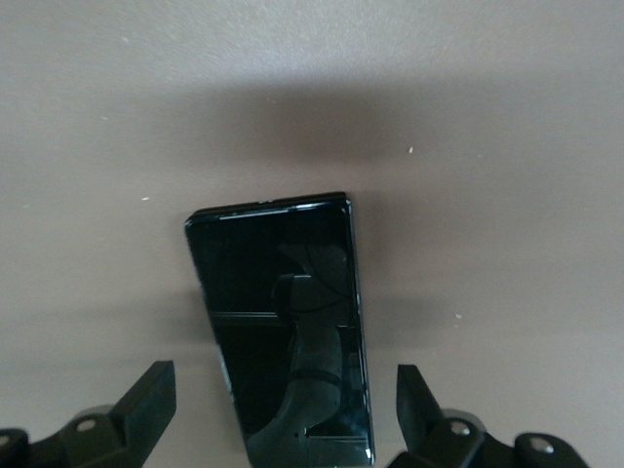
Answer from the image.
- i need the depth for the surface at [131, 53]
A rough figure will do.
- That's 14 cm.
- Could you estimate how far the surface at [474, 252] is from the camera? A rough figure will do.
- About 17 cm from the camera.
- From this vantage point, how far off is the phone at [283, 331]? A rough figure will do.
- Approximately 18 cm.
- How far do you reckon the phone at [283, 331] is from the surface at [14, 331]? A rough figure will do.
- ~14 cm
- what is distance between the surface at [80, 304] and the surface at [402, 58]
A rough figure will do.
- ~18 cm
